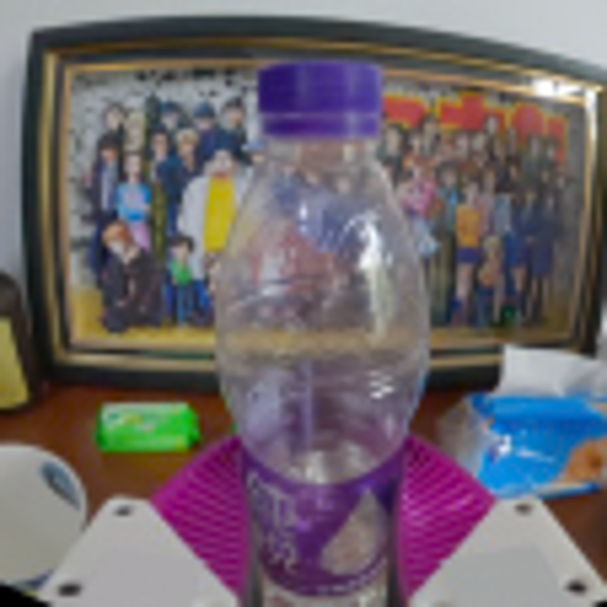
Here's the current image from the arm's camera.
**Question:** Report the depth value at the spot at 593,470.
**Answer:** 0.308 m

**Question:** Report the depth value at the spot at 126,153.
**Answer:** 0.386 m

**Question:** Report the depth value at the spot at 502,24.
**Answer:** 0.404 m

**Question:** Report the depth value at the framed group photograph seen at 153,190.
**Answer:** 0.395 m

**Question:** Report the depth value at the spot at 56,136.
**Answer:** 0.365 m

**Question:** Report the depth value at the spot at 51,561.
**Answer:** 0.202 m

